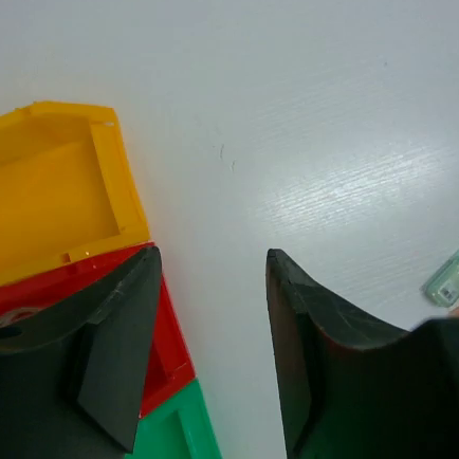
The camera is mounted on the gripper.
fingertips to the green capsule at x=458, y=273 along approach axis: 11.0 centimeters.
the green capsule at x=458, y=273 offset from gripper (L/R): Right: 21.7 centimeters.
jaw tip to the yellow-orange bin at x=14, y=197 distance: 29.3 centimeters.
